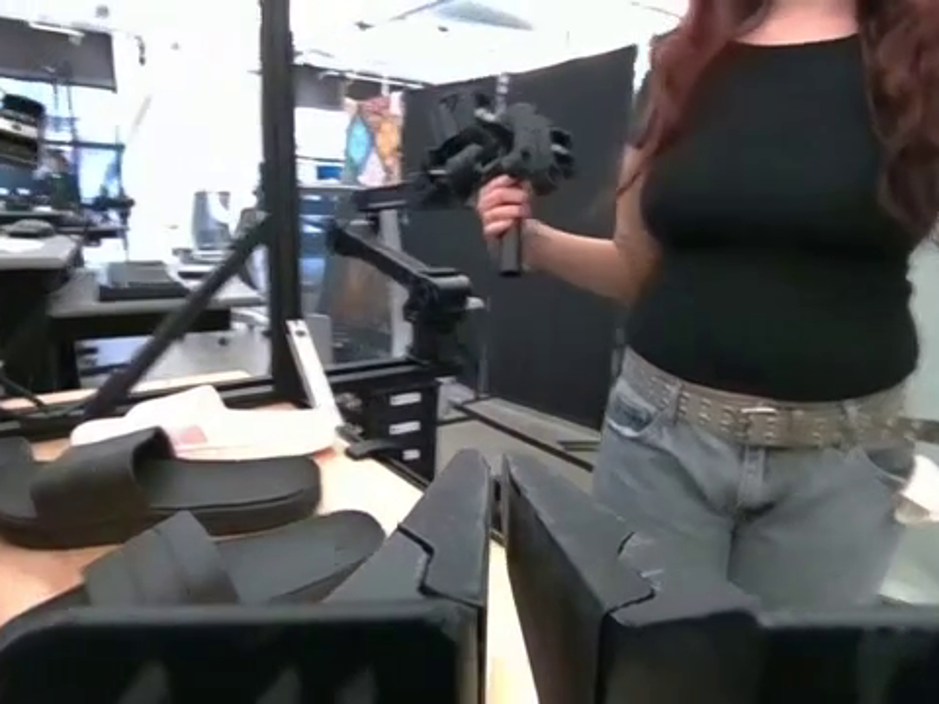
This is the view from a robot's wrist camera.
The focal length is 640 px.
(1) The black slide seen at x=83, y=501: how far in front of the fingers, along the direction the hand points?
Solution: 11.6 inches
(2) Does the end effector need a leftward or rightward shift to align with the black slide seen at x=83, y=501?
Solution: Left
